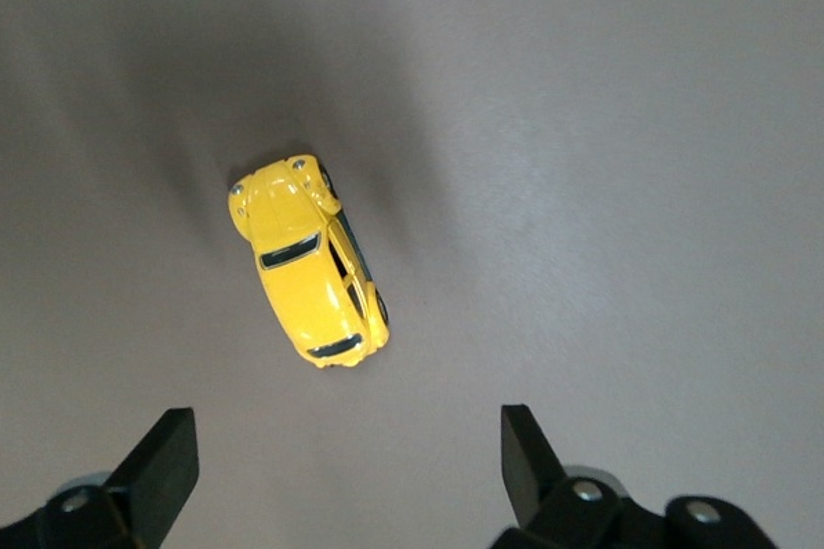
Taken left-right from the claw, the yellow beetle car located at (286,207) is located 0.031 metres left.
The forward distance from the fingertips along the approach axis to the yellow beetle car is 0.073 metres.
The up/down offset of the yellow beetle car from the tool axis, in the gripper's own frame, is 0.057 metres up.
